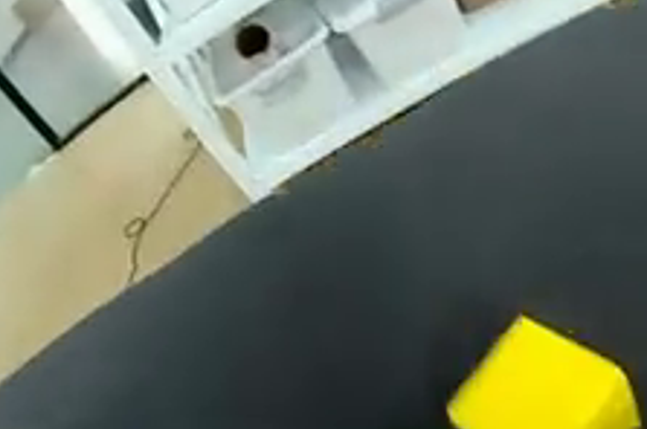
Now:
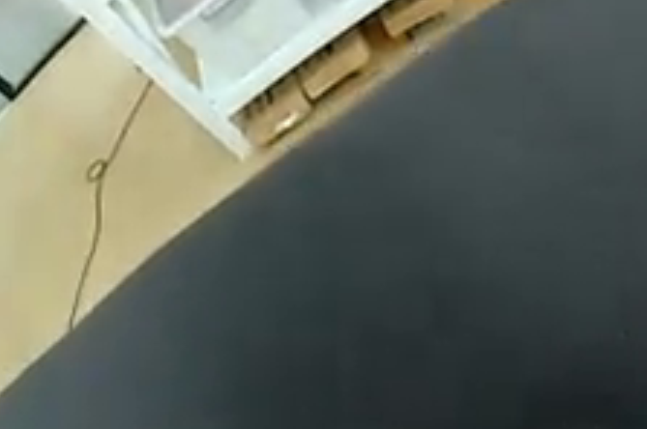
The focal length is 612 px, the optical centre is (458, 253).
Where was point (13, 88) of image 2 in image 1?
[58, 139]
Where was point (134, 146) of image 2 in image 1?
[176, 208]
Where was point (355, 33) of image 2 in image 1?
[394, 119]
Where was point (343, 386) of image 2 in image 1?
[389, 271]
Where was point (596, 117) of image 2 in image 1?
[564, 122]
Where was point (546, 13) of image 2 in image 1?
[541, 64]
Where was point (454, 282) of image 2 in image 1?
[466, 210]
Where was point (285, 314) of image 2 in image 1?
[352, 235]
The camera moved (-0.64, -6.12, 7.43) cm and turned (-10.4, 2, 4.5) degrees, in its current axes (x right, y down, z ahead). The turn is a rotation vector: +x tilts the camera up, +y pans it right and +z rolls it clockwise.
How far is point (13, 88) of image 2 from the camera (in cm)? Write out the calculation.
Same point in image 1: (58, 139)
Lens distortion: too large to triangulate
Estimated depth ≈ 245.3 cm
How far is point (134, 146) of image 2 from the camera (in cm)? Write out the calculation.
Same point in image 1: (176, 208)
Lens distortion: too large to triangulate
Estimated depth ≈ 161.3 cm
